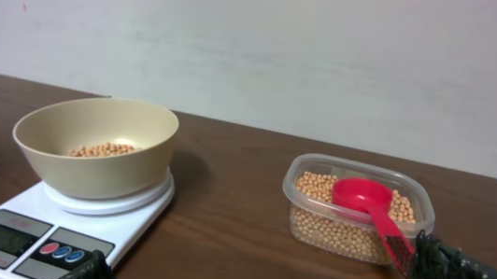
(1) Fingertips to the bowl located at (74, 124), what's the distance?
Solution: about 37.9 cm
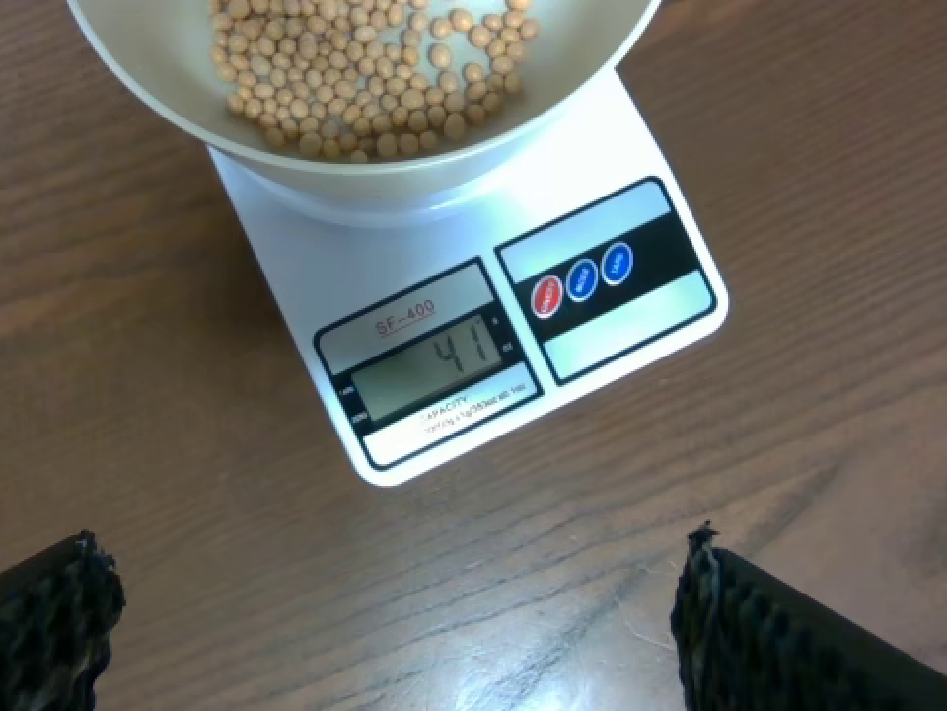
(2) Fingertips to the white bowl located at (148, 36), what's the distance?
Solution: about 18.2 cm
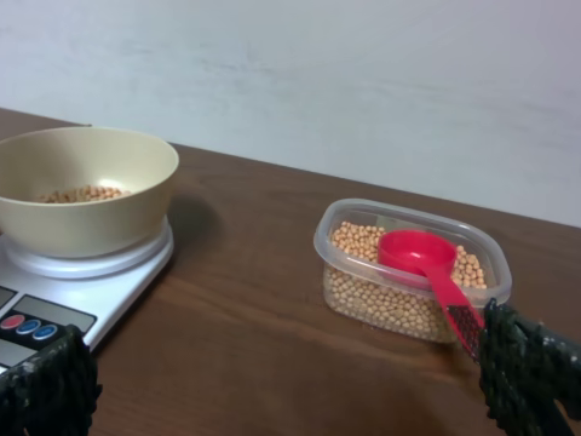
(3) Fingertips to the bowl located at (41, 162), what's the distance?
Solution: about 37.8 cm
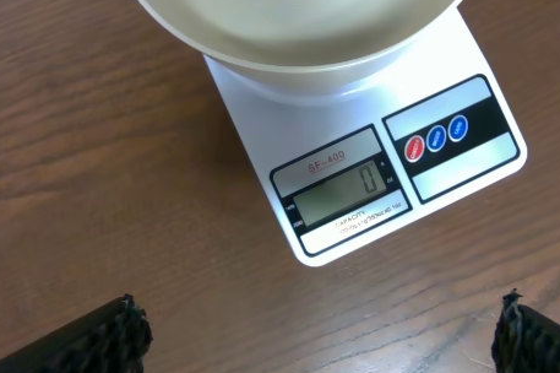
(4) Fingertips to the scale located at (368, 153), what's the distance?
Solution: about 14.9 cm
